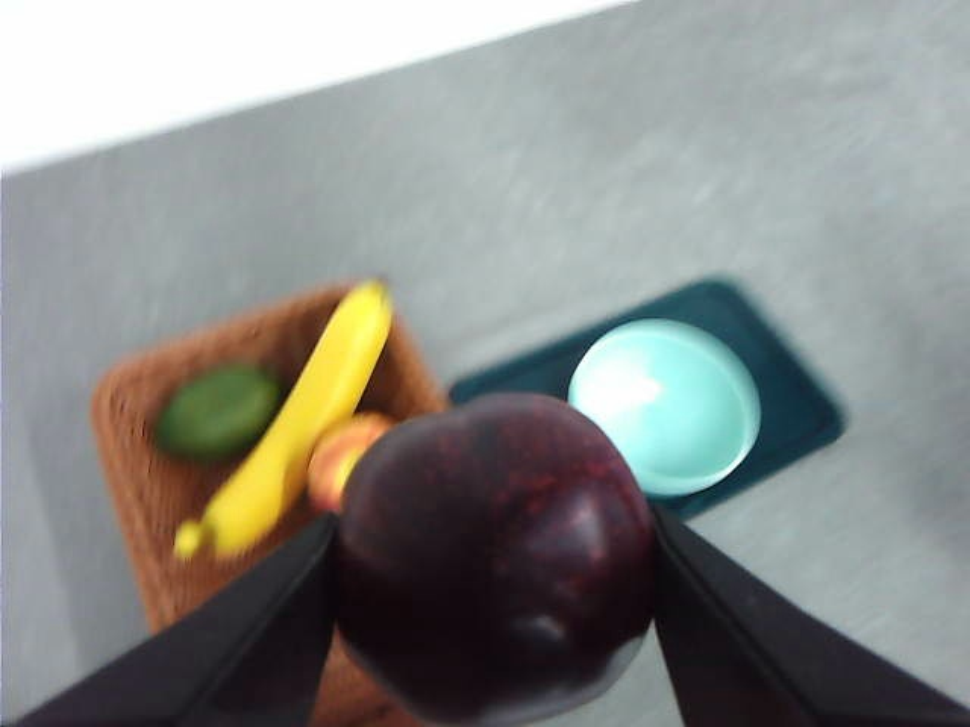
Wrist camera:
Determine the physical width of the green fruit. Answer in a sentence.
The width across the green fruit works out to 54 mm.
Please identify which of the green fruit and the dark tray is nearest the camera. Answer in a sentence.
Comparing the green fruit and the dark tray, the smaller distance from the camera belongs to the green fruit.
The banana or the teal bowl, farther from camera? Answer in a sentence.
Of the banana and the teal bowl, the one with the larger depth is the teal bowl.
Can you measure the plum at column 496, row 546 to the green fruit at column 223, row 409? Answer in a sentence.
The Euclidean distance from the plum at column 496, row 546 to the green fruit at column 223, row 409 measures 364 mm.
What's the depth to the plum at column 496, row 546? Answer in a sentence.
From where the picture was taken, the plum at column 496, row 546 is about 107 mm away.
